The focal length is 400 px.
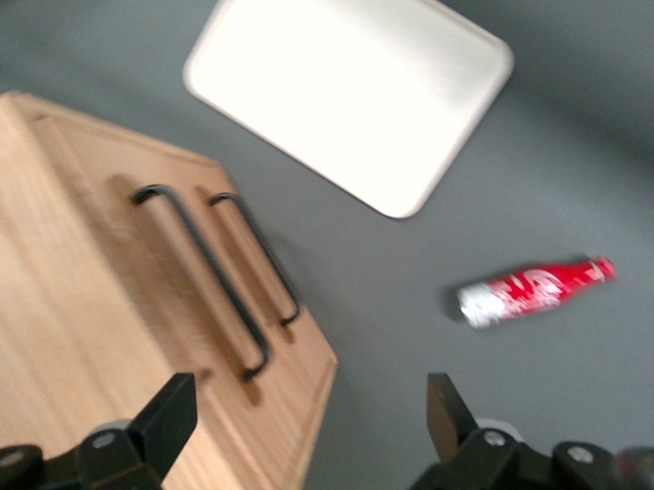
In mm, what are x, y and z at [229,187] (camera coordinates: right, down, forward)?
(-142, -81, 546)

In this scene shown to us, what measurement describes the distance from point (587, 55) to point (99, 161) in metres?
0.58

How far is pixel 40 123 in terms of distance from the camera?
10.21 inches

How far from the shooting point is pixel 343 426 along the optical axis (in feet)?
1.90

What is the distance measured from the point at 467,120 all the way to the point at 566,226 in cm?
19.4

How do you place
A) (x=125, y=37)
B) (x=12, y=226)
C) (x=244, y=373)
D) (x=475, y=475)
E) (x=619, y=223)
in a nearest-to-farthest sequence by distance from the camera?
(x=475, y=475)
(x=12, y=226)
(x=244, y=373)
(x=619, y=223)
(x=125, y=37)

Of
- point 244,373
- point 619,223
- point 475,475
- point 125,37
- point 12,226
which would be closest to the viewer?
point 475,475

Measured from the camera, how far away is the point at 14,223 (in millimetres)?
246

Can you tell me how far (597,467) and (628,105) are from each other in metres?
0.58

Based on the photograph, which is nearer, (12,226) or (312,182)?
(12,226)

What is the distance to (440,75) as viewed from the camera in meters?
0.53

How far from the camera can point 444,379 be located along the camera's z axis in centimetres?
13.1

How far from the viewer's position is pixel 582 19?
1.649 feet

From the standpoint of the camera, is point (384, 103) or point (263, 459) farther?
point (384, 103)

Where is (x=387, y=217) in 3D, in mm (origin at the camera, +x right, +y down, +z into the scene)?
(78, -39, 550)

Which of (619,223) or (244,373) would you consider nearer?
(244,373)

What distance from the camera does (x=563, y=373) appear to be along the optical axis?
1.766 feet

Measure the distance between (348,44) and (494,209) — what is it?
300 mm

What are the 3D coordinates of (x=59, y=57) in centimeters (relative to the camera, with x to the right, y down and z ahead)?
(-40.8, -28.2, 58.5)

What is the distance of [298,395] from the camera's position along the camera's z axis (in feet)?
1.24

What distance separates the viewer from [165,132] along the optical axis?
1.885 ft

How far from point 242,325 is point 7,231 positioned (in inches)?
7.02

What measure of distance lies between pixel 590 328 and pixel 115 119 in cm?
73.8
